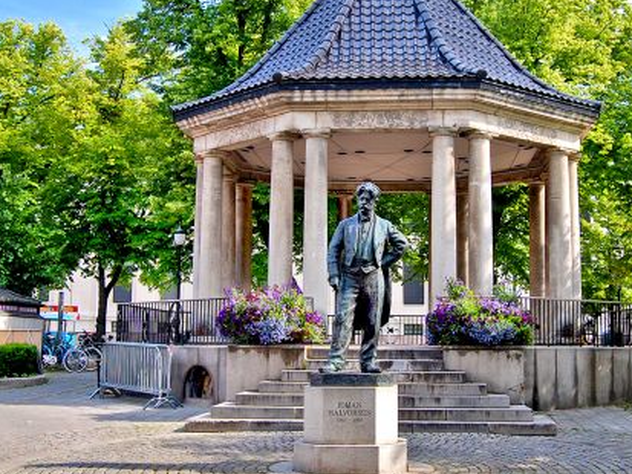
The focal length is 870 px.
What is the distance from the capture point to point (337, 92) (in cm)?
1811

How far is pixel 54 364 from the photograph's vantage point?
122ft

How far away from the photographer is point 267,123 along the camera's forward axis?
1908 centimetres

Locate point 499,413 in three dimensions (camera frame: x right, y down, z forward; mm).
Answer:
(3086, 2967, 14520)

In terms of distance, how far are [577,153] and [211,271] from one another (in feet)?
30.3

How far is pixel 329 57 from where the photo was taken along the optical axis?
1974 cm

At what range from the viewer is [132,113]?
108ft

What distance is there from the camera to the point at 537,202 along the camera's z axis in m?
24.4

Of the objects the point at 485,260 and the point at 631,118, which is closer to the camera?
the point at 485,260

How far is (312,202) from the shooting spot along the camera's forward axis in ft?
59.5

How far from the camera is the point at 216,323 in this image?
17555 mm

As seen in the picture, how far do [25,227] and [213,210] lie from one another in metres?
15.3

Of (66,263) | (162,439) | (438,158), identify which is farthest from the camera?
(66,263)

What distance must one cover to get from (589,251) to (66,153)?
20774 millimetres

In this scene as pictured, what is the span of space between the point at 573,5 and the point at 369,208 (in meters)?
21.0

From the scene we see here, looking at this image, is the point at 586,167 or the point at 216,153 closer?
the point at 216,153

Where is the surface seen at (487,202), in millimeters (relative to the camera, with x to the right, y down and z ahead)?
(3649, -733, 18294)

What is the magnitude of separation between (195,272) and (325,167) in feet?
16.1

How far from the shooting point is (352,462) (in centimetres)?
1016

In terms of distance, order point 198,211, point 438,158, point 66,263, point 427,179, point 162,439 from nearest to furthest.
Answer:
point 162,439 < point 438,158 < point 198,211 < point 427,179 < point 66,263

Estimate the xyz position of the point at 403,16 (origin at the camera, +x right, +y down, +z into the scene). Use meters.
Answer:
(2.14, -5.44, 21.09)

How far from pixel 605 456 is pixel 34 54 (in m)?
36.1
